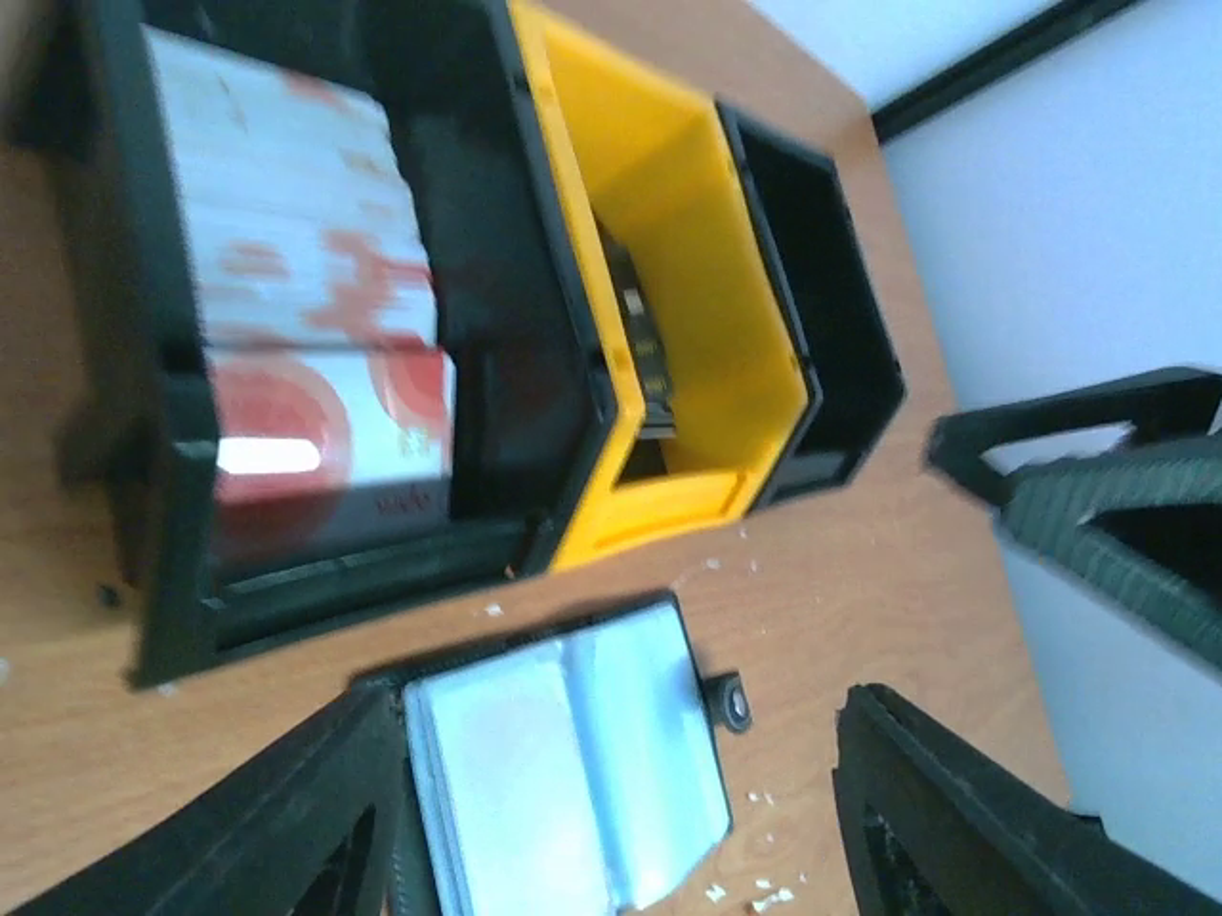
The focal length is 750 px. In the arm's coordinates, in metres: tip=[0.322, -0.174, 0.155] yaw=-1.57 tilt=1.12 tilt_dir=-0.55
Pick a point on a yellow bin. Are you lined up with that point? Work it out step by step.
Yellow bin: pixel (638, 151)
Where the gripper would land if it went straight down: (203, 770)
Gap right in the picture: about 0.104 m
Gap up in the picture: about 0.250 m
Picture right, in the arm's axes = (cos(yaw), sin(yaw)) = (cos(-1.57), sin(-1.57)) = (0.001, -1.000)
Picture up, in the arm's axes = (-sin(yaw), cos(yaw)) = (1.000, 0.001)
Move = gap right * picture right + gap up * picture up = 0.104 * (0.001, -1.000) + 0.250 * (1.000, 0.001) = (0.250, -0.104) m
Goal = tip + move = (0.322, -0.174) + (0.250, -0.104) = (0.572, -0.278) m
Distance to move = sqrt(0.250^2 + (-0.104)^2) = 0.271 m
Lined up (within 0.02 m)? 0.271 >= 0.02, so no
